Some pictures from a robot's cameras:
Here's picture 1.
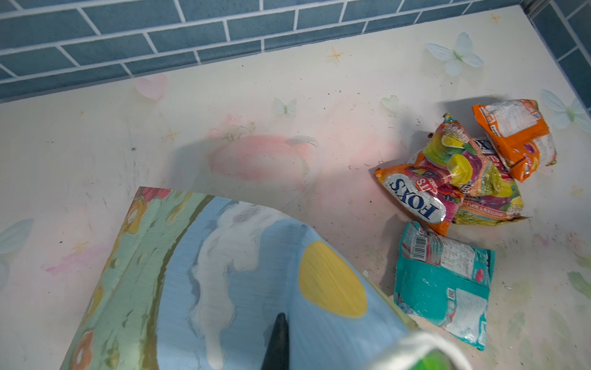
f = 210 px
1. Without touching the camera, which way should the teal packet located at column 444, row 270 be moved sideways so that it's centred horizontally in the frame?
left
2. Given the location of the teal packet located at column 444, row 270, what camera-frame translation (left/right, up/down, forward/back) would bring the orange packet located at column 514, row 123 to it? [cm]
left 15.0 / down 20.3 / back 5.2
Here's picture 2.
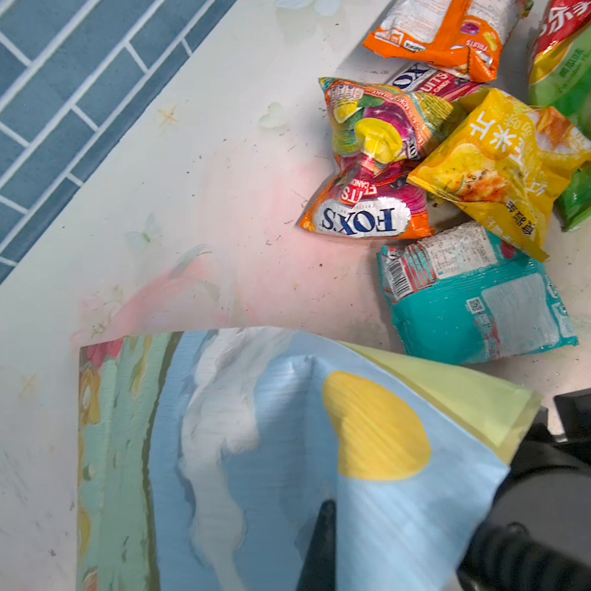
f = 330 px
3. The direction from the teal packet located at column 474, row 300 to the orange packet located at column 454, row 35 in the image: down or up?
up
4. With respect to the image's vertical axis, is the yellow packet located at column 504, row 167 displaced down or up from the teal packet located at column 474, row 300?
up
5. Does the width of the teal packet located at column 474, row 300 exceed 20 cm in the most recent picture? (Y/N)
N
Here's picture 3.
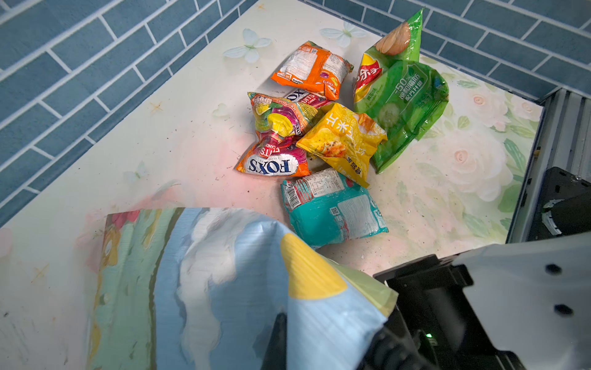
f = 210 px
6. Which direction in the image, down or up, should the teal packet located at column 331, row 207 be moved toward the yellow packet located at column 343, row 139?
up
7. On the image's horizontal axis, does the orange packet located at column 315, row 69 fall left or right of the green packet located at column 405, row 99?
left
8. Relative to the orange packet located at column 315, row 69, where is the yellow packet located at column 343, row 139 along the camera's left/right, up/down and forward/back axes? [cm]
right 3.3 / down 15.0 / back 8.4
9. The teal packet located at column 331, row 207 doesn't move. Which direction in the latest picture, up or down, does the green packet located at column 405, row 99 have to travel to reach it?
down
